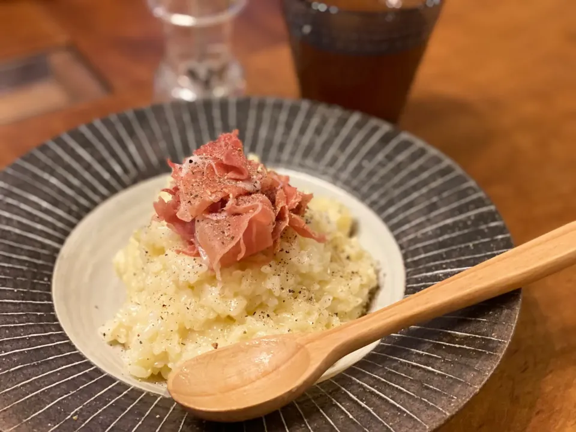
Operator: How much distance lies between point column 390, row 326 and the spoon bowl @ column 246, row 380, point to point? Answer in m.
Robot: 0.058 m
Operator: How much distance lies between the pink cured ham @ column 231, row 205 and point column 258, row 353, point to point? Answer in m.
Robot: 0.067 m
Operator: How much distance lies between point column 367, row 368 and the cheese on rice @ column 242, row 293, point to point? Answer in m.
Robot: 0.063 m
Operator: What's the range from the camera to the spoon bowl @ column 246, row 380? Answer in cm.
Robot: 30.0 cm
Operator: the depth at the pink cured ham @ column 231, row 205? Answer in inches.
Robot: 13.4 in
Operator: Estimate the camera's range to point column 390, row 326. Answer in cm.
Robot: 30.7 cm
